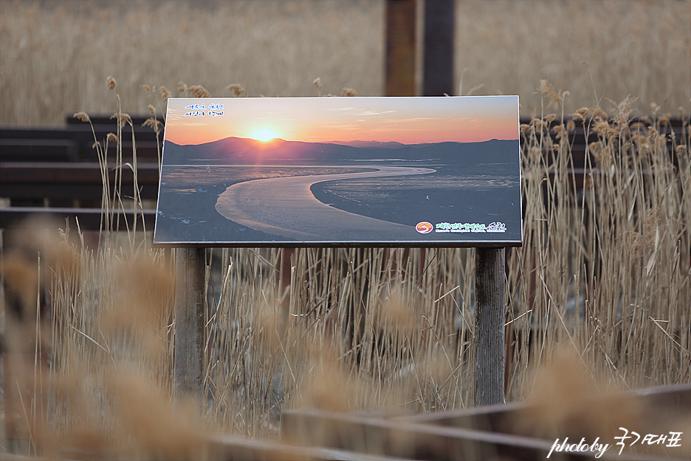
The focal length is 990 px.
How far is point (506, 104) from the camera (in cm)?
327.9
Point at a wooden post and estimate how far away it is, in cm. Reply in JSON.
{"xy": [489, 326], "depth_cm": 329.4}
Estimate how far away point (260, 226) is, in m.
3.086
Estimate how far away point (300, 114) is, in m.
3.299
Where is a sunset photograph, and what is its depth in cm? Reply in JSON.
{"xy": [340, 173], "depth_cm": 320.4}
